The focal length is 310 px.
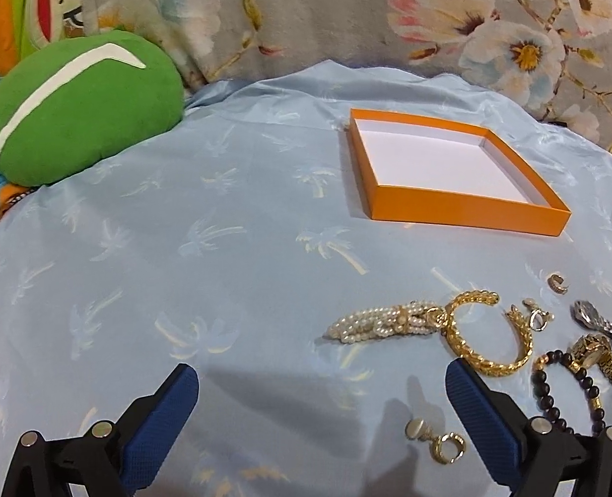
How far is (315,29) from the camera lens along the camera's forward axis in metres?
0.41

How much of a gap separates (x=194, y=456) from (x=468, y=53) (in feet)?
2.05

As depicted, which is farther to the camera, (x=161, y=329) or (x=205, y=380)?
(x=161, y=329)

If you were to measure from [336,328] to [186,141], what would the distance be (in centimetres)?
30.3

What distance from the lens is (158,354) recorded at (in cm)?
14.3

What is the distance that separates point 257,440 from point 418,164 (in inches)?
12.10

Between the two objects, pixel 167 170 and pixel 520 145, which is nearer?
pixel 167 170

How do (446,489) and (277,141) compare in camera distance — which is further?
(277,141)

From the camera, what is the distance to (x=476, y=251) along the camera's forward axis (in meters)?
0.21

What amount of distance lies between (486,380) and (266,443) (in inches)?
4.59

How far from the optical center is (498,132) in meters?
0.38

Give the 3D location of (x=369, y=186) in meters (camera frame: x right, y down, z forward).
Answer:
(0.052, -0.052, 0.245)

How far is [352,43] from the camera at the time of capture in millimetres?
427

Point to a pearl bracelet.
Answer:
(383,324)

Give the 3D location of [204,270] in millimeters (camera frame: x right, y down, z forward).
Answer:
(-66, 14, 190)

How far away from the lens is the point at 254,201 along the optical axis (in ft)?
0.83

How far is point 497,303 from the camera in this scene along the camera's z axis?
6.72 inches

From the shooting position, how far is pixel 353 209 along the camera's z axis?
0.805 feet
